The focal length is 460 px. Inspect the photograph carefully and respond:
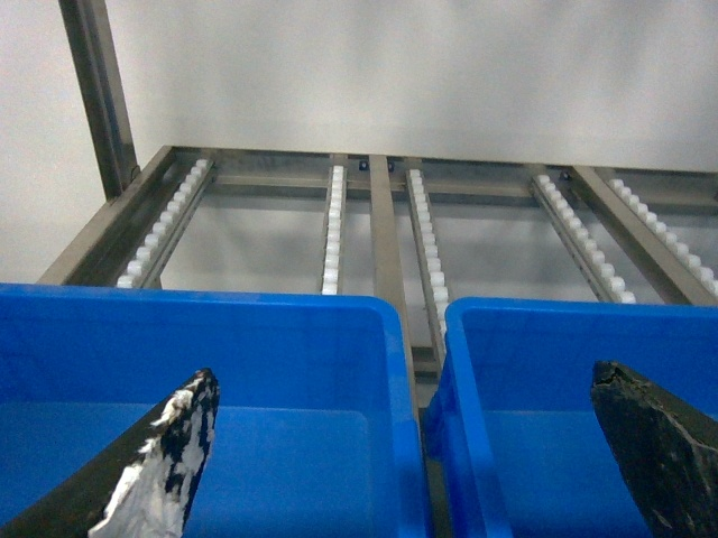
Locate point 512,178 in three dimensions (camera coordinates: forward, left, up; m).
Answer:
(0.937, -0.293, 0.208)

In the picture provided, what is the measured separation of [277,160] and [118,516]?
2.985 feet

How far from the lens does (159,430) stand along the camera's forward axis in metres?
0.08

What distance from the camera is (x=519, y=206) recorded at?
0.94 m

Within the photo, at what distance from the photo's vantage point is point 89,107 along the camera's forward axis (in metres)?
0.72

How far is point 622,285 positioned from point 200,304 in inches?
22.28

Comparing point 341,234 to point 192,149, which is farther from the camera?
point 192,149

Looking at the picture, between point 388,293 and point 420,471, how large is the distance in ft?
0.83

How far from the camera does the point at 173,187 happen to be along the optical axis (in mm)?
878

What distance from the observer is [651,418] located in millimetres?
81

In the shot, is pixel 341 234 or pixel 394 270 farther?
pixel 341 234

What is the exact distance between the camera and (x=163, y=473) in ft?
0.25

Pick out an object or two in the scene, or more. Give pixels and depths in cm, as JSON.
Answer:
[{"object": "metal roller rack", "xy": [380, 223], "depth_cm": 79.2}]

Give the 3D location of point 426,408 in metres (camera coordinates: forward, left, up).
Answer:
(0.406, -0.051, -0.115)

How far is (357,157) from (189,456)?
0.89 metres

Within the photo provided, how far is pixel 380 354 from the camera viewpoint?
0.39 m

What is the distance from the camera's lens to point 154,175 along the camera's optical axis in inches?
33.58
